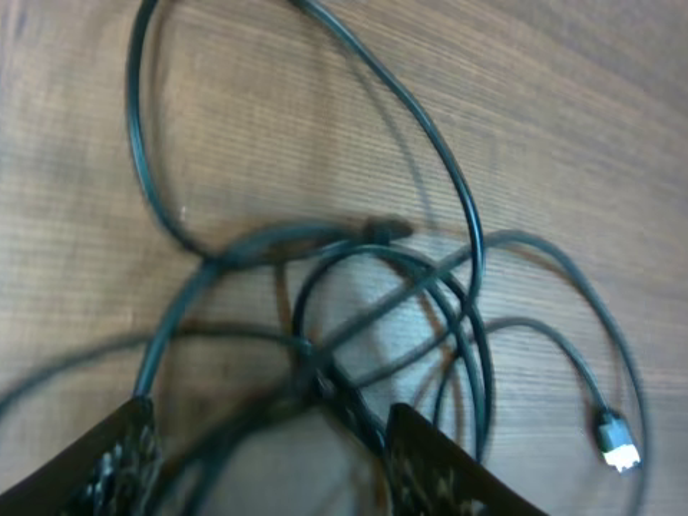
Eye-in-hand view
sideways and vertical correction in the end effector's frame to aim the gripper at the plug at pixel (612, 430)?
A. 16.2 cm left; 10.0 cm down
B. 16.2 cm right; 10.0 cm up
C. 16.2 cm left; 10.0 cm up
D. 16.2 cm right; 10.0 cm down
D.

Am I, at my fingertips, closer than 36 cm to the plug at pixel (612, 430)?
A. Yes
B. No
A.

